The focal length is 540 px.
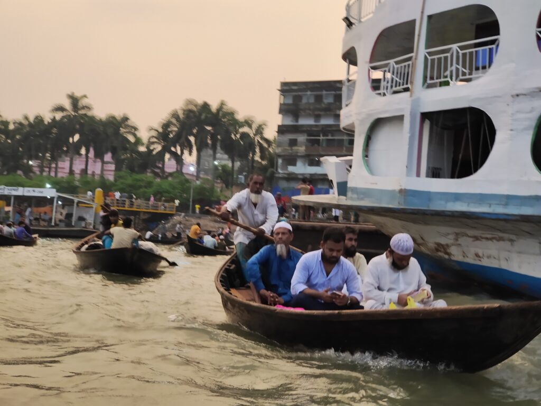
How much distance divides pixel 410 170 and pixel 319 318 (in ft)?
17.8

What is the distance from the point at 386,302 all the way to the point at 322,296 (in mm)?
581

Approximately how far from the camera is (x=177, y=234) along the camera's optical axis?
113ft

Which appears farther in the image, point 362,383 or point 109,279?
point 109,279

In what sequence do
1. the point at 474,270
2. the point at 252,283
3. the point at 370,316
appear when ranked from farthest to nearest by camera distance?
the point at 474,270
the point at 252,283
the point at 370,316

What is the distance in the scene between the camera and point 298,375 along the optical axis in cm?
452

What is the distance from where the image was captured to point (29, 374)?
13.3 ft

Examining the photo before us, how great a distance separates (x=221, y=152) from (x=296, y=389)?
50.0 meters

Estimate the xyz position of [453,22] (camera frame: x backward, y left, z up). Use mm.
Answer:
(-10141, -3411, 3372)

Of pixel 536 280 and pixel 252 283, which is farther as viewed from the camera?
pixel 536 280

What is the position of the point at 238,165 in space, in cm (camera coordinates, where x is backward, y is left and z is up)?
(-5500, 329, 378)

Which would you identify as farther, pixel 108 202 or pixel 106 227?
pixel 108 202

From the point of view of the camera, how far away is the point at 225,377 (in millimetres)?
4422

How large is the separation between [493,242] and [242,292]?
3.89 m

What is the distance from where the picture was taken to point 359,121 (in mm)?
10805

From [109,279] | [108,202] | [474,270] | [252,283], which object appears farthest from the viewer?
[108,202]

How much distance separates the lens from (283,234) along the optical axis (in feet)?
19.1

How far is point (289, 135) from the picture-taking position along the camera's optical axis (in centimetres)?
4178

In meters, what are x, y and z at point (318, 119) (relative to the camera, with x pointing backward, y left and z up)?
(-41.50, -3.70, 6.40)

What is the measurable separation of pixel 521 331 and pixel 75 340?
4.08 m

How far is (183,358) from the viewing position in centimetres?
488

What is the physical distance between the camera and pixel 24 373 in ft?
13.3

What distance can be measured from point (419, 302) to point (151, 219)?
126 feet
